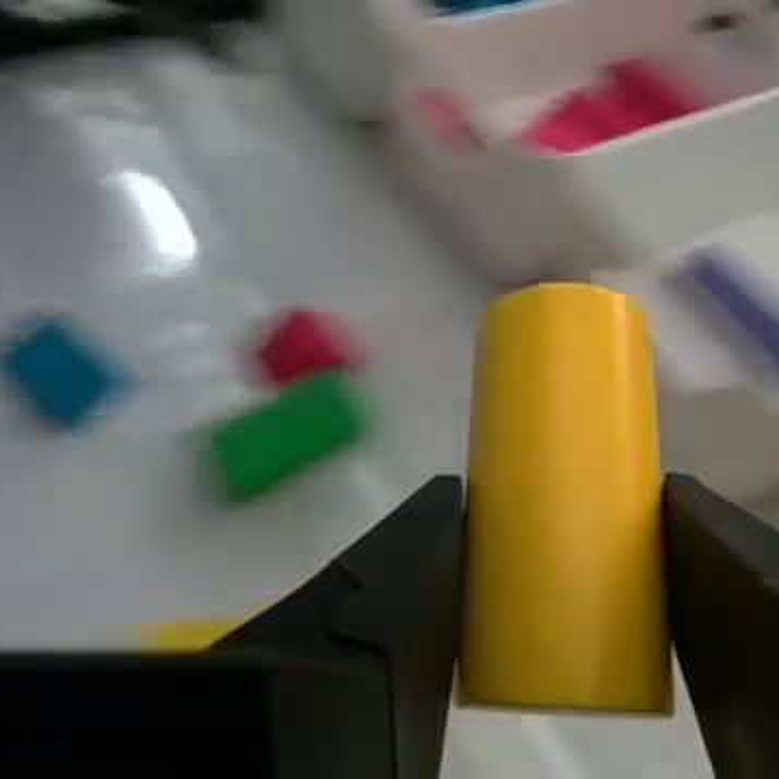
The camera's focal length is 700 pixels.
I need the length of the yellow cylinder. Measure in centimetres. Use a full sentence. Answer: Taking its longest dimension, the yellow cylinder measures about 5.9 centimetres.
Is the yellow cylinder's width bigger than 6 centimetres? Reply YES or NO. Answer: NO
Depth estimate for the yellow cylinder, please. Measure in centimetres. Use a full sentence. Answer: The yellow cylinder has a depth from the camera of 8.5 centimetres.
